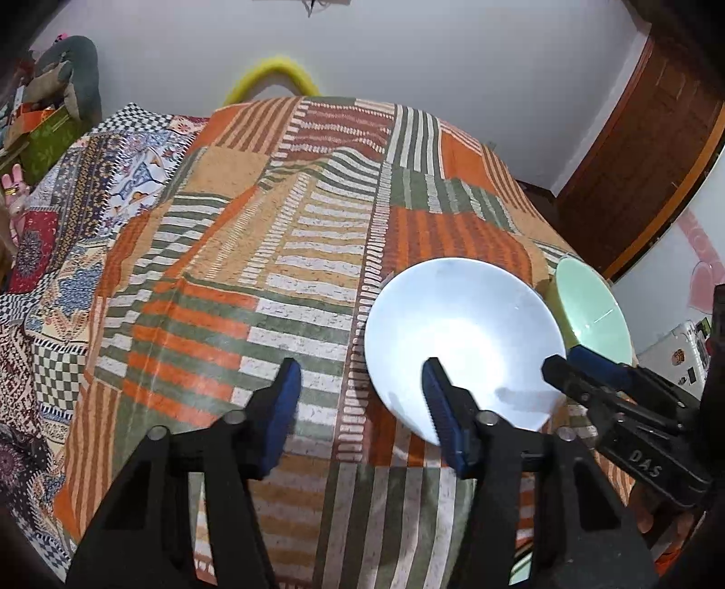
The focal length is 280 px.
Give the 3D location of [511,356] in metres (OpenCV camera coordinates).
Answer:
(0.117, 0.050, 0.195)

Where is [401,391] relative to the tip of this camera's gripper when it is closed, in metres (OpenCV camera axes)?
(0.024, 0.027, 0.035)

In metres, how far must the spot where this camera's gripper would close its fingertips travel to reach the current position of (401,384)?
0.055

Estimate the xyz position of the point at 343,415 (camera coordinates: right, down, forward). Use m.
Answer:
(-0.014, 0.084, 0.179)

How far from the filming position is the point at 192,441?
0.208 ft

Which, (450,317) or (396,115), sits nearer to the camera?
(450,317)

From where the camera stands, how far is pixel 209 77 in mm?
788

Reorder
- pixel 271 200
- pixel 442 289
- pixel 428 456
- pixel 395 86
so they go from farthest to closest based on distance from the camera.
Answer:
pixel 395 86
pixel 271 200
pixel 442 289
pixel 428 456

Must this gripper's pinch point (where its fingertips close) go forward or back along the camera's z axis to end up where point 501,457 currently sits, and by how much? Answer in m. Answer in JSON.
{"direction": "back", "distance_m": 0.074}

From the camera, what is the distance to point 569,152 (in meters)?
1.486

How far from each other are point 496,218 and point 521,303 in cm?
21.7

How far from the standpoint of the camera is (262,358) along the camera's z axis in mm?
189

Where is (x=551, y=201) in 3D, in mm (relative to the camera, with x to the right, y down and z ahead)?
(1560, -756, 1844)

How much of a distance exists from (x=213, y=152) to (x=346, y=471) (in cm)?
48.4

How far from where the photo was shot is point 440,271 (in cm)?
20.8

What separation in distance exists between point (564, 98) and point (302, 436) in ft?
6.866

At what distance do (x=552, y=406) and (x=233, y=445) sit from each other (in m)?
0.173

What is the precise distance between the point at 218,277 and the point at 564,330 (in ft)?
0.979

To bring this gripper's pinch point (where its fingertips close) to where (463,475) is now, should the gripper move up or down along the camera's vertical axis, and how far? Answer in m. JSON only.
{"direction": "down", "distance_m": 0.017}

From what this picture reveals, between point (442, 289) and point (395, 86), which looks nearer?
point (442, 289)

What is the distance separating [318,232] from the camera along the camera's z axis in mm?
274

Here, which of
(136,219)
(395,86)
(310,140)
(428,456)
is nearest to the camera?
(428,456)

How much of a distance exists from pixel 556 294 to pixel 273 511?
27.9 centimetres

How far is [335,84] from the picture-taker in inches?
39.53

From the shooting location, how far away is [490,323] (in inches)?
8.29

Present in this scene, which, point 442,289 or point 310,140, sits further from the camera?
point 310,140

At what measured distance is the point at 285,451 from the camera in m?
0.159
